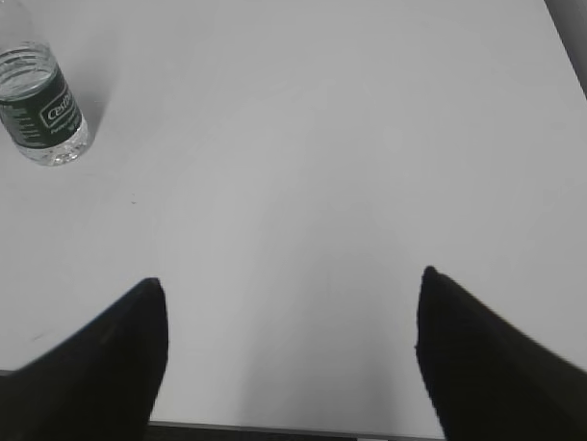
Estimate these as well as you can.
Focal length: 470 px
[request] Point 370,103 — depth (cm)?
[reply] 46.6
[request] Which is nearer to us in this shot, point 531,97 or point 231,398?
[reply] point 231,398
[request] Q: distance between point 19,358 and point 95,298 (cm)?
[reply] 5.9
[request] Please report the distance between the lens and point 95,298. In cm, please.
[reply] 34.6
